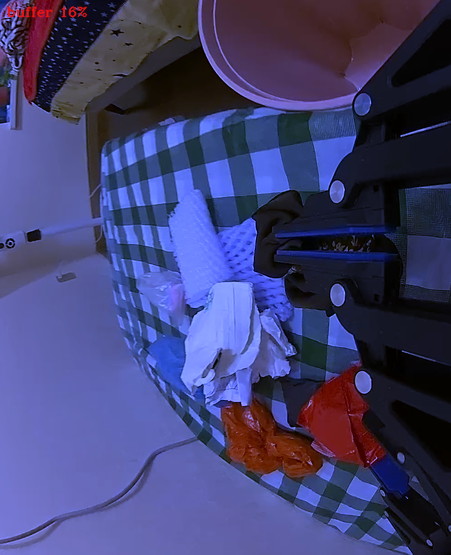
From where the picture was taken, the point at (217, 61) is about 206 mm away.
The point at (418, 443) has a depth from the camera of 47 mm.
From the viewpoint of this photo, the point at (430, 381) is 53 mm away.
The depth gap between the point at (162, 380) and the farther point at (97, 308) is 392 mm.
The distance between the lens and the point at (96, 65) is 455 mm.
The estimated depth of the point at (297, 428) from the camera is 262 mm.
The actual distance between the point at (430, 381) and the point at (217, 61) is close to 279 mm.
